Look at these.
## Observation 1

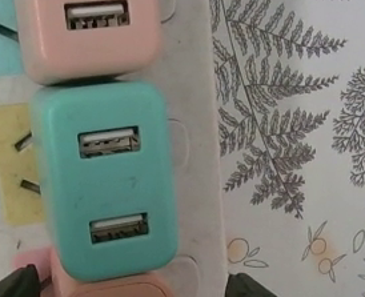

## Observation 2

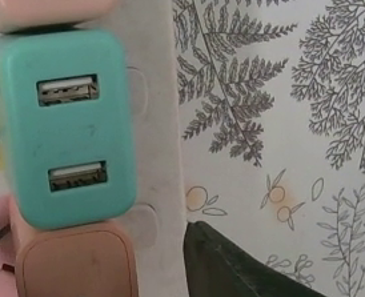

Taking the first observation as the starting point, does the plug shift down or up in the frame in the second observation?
up
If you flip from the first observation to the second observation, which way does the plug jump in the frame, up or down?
up
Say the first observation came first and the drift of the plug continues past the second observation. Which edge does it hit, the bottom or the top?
the top
